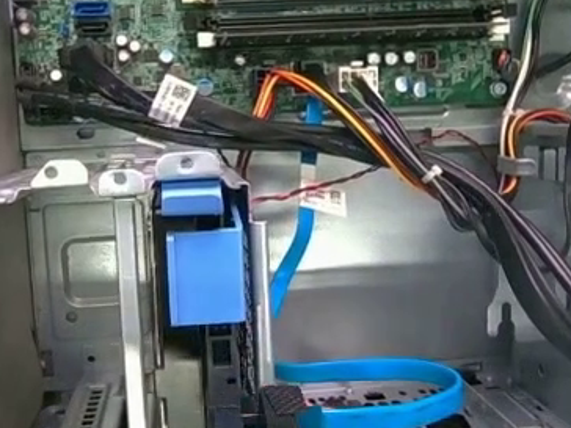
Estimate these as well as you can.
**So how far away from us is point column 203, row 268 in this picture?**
about 6.7 inches

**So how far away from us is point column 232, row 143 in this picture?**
about 9.8 inches

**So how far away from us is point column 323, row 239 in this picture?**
about 13.4 inches

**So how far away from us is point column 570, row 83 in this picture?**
about 13.4 inches

